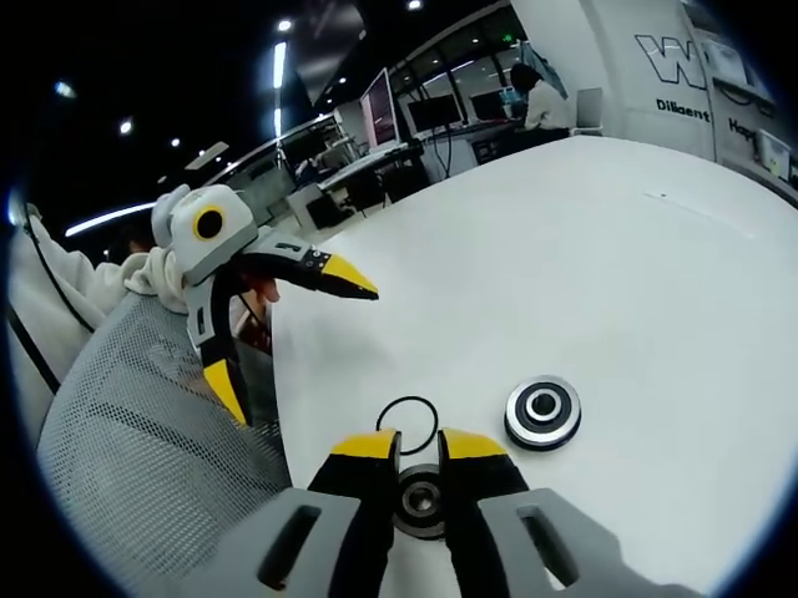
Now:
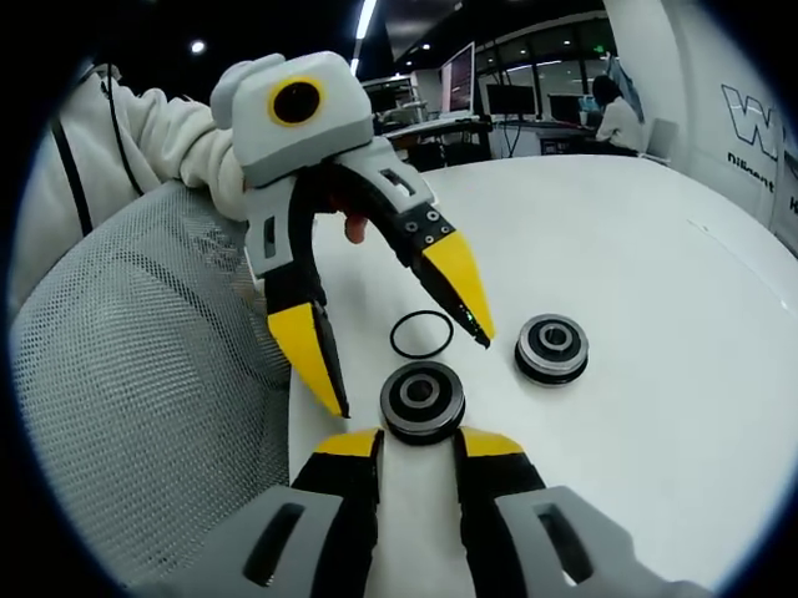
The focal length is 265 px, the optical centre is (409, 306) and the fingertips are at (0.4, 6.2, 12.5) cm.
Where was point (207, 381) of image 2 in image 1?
[221, 516]
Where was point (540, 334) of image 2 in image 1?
[527, 405]
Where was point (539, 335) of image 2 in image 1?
[526, 406]
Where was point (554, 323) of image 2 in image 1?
[540, 388]
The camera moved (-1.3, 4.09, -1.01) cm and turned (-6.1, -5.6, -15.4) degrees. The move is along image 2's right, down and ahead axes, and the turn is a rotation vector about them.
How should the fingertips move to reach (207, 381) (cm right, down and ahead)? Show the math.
Match in image 1: (221, 516)
Lens distortion: too large to triangulate
Depth ~ 14.2 cm
Right of the camera ~ -14.3 cm
Down from the camera ~ 5.3 cm
Offset = (right, down, depth) - fingertips = (-14.3, 5.3, 14.2) - (0.4, 6.2, 12.5) = (-14.7, -0.9, 1.7) cm
Would the fingertips close on that exact spot? no
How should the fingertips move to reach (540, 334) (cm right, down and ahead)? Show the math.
Match in image 1: (527, 405)
Lens distortion: too large to triangulate
Depth ~ 13.2 cm
Right of the camera ~ 7.2 cm
Down from the camera ~ 1.5 cm
Offset = (right, down, depth) - fingertips = (7.2, 1.5, 13.2) - (0.4, 6.2, 12.5) = (6.8, -4.7, 0.7) cm
Would the fingertips close on that exact spot? no
